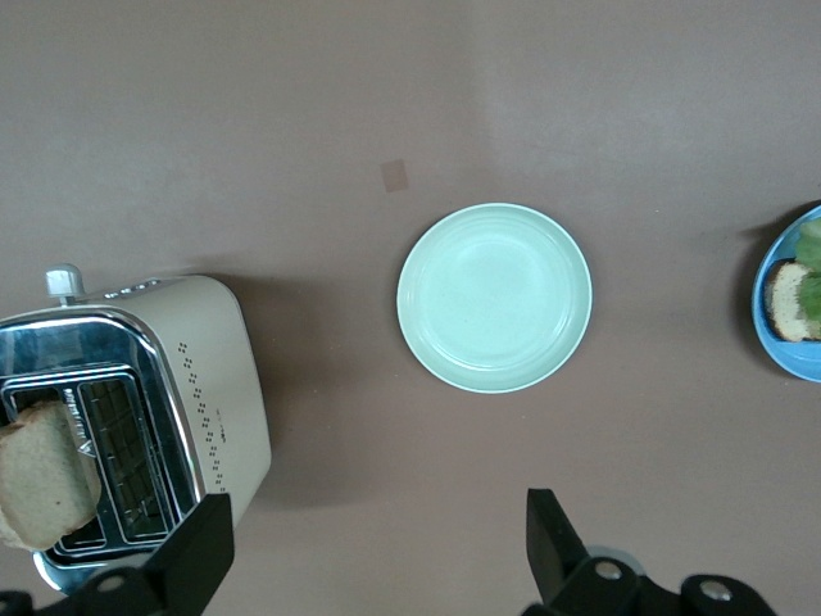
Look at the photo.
To hold on to the toaster with a single half-width crop, which side should I cut away, left or right?
(A) right
(B) left
=> A
From the camera's view, which way, left or right, would the toaster need to slide to meet the gripper?
(A) left
(B) right
=> B
